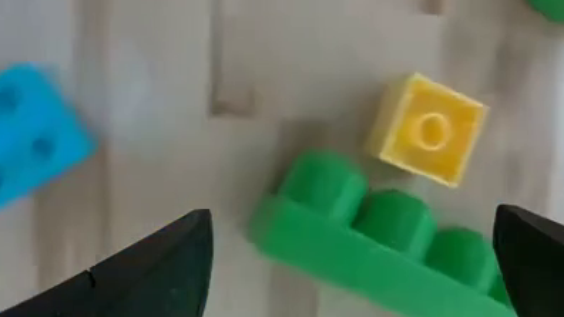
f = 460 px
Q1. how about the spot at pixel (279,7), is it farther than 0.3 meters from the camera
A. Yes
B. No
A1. B.

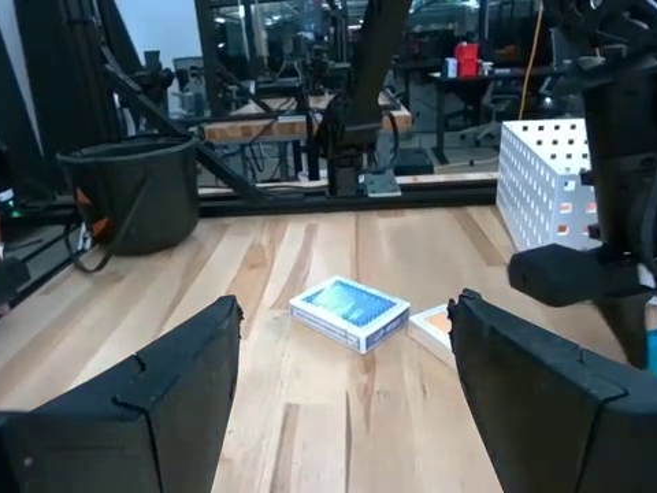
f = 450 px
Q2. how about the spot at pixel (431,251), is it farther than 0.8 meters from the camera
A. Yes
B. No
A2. B.

